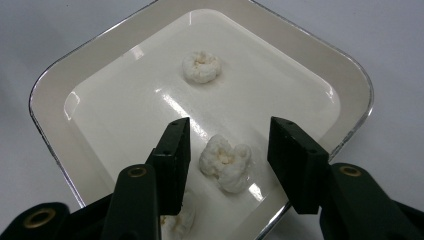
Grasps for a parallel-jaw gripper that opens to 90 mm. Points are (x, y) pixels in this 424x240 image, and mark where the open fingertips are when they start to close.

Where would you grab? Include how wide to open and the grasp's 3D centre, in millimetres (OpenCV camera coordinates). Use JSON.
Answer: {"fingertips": [[178, 162], [274, 163]], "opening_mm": 49, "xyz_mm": [7, 22, 111]}

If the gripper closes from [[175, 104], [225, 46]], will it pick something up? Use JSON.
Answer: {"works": true}

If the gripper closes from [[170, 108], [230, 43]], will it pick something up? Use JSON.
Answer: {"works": true}

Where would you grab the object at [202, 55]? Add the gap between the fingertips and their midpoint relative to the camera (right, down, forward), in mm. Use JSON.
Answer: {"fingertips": [[167, 78], [237, 67]], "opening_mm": 46, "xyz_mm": [-6, -31, 139]}

